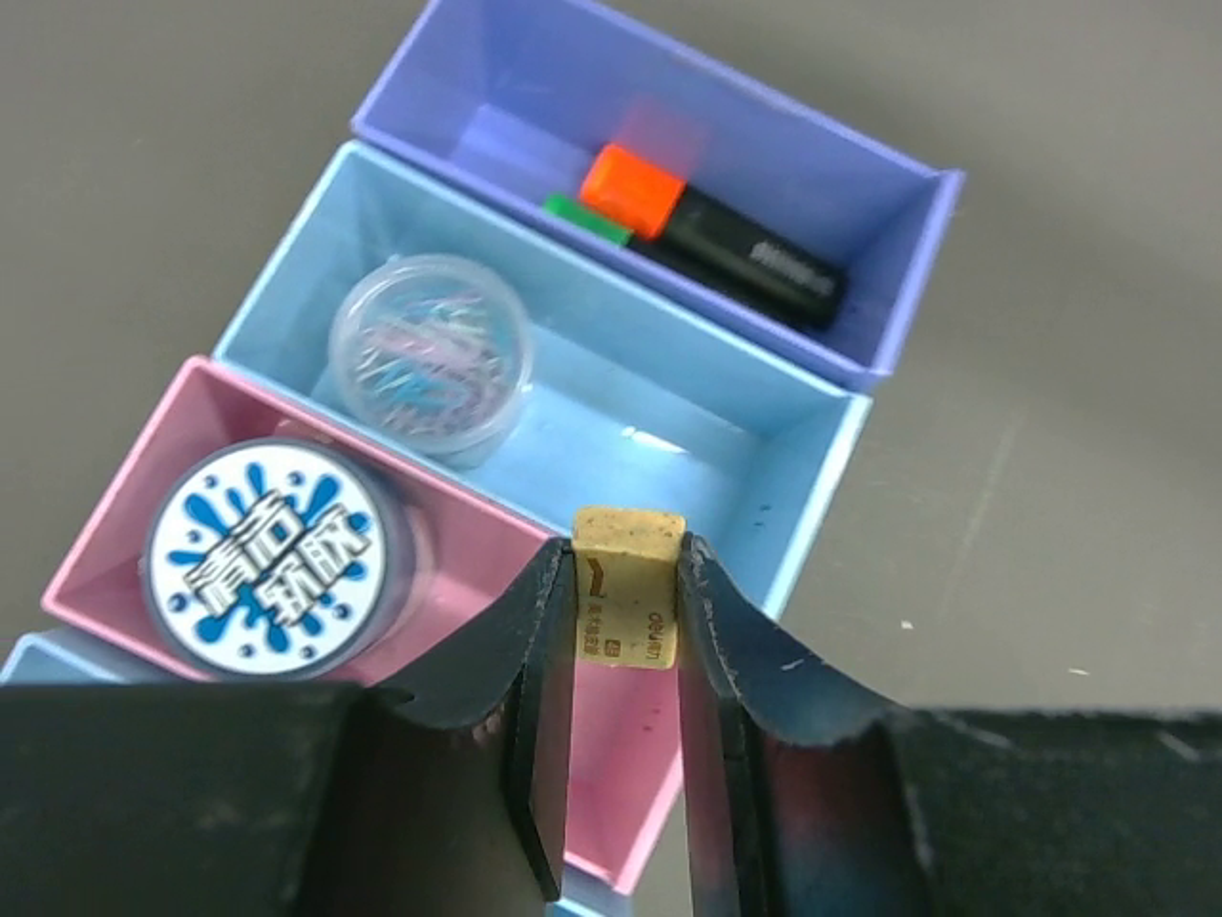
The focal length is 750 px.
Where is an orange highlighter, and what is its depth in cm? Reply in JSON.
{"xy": [634, 191], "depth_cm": 27.6}
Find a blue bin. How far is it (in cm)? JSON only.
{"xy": [655, 409], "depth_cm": 28.0}
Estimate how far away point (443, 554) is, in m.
0.263
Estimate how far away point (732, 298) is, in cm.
27.6
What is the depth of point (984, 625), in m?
0.287
